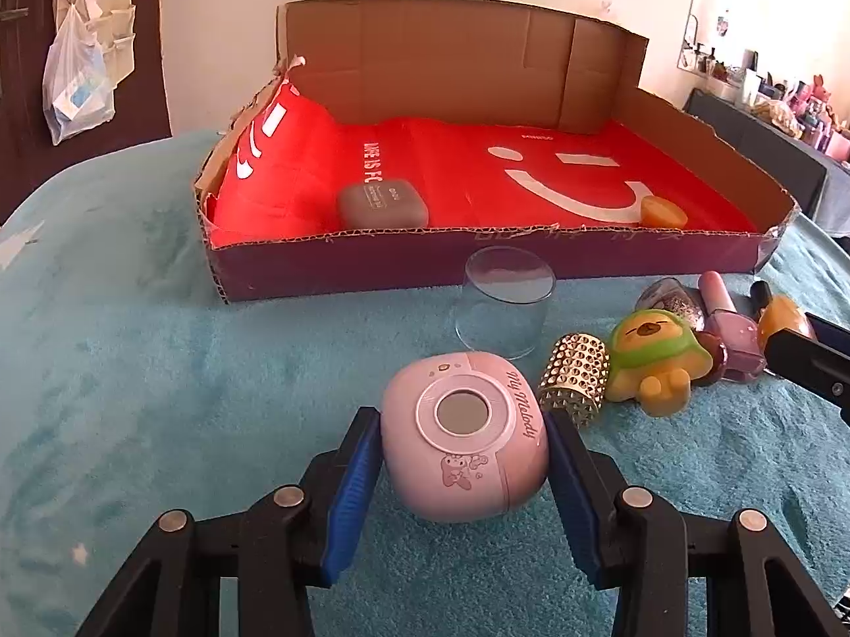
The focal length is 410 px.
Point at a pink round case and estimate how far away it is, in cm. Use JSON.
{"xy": [465, 439], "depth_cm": 10.0}
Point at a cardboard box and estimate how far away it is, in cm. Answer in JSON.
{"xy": [381, 56], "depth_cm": 32.2}
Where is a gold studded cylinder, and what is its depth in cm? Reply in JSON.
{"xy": [579, 365], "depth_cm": 14.3}
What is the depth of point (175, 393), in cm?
13.7
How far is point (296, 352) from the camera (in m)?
0.162
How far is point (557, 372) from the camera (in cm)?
14.3
